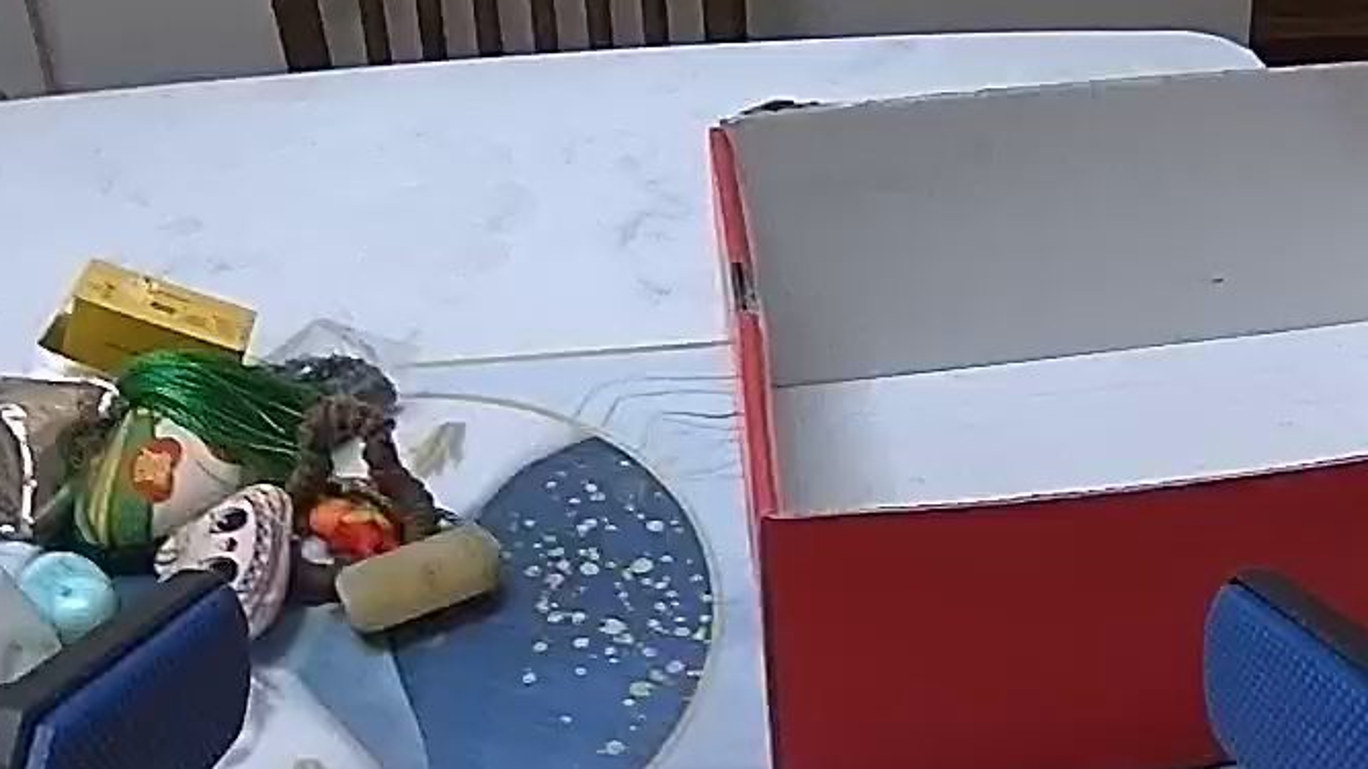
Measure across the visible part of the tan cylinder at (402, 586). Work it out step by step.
Physical span ≈ 5.2 cm
Endpoints: (343, 610), (499, 549)
Apparent span = √((499 - 343)² + (610 - 549)²) = 168 px
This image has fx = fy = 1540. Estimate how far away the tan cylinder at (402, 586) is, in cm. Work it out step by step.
Distance = focal length × physical span / apparent span = 1540 × 5.2 / 168 = 47.7 cm
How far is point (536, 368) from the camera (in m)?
0.583
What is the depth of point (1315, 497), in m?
0.332
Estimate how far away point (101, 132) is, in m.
0.809
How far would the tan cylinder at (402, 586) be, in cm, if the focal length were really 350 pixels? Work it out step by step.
Distance = focal length × physical span / apparent span = 350 × 5.2 / 168 = 10.8 cm
